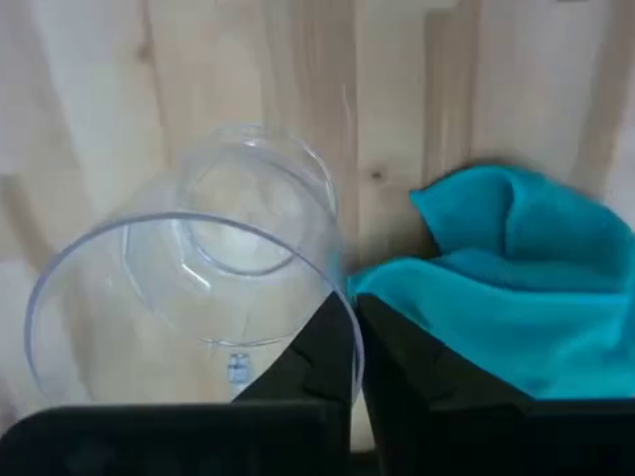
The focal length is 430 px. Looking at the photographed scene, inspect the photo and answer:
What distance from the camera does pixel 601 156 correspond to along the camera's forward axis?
0.219 meters

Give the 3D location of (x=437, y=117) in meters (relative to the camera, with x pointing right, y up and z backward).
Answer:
(0.058, 0.058, -0.207)

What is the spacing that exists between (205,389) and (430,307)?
154mm

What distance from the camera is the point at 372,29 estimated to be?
188 millimetres

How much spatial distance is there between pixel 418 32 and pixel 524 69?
5.4 centimetres

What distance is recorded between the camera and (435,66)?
0.197 meters

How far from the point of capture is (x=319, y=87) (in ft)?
0.651

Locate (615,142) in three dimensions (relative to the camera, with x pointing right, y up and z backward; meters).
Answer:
(0.152, 0.049, -0.216)

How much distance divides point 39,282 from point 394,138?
203 millimetres

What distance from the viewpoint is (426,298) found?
22.0 cm

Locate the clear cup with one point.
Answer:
[193,291]

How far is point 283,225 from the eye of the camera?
21.9 cm

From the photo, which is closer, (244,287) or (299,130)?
(299,130)

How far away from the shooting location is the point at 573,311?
0.200 m

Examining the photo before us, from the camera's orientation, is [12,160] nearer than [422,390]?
No

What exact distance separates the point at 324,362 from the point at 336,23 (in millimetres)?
164

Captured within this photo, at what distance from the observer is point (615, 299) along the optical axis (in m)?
0.199

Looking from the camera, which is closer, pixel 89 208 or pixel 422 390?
pixel 422 390
